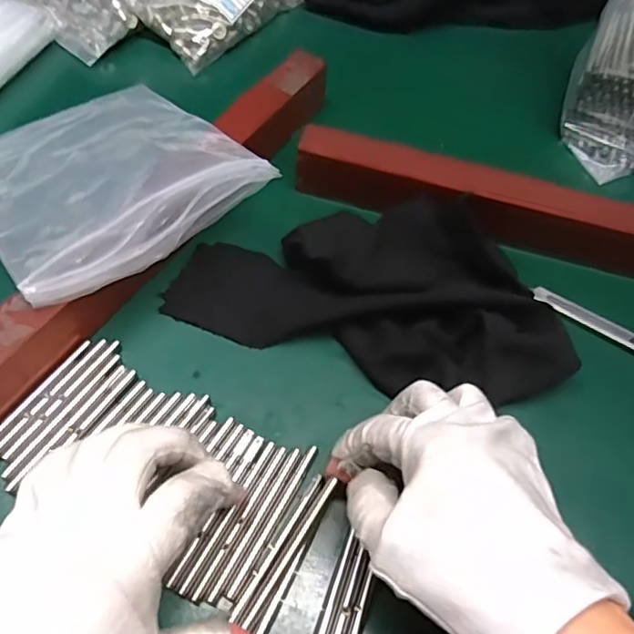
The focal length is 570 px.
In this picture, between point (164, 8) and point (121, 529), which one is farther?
point (164, 8)

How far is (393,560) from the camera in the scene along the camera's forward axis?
0.20 metres

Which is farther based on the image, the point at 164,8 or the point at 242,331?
the point at 164,8

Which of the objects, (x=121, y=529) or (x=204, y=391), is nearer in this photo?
(x=121, y=529)

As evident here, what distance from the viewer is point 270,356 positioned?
12.76 inches

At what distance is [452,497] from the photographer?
0.663ft

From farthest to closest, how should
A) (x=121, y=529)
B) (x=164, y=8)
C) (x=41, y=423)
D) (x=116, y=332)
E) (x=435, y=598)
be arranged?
(x=164, y=8) > (x=116, y=332) > (x=41, y=423) > (x=121, y=529) > (x=435, y=598)

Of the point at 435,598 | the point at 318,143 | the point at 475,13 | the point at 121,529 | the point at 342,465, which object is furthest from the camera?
the point at 475,13

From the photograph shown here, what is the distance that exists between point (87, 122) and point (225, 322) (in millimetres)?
177

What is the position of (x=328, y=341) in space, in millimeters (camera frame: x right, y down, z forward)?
(7, 14, 329)

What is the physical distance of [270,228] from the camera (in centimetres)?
36.7

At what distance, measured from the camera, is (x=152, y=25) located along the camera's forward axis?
0.46 metres

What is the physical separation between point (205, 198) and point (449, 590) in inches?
8.72

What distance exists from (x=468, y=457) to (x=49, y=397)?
211 millimetres

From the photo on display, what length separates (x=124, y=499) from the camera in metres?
0.23

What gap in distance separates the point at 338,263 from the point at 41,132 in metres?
0.23

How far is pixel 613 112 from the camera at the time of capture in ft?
1.34

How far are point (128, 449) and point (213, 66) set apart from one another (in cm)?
34.4

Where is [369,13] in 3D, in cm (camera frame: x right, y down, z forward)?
(4.7, -27.0, 50.9)

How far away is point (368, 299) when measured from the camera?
0.32 metres

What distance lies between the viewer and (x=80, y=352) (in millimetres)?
311

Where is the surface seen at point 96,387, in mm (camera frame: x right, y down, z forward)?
(-116, 37, 300)

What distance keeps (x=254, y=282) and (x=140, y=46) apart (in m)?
0.26
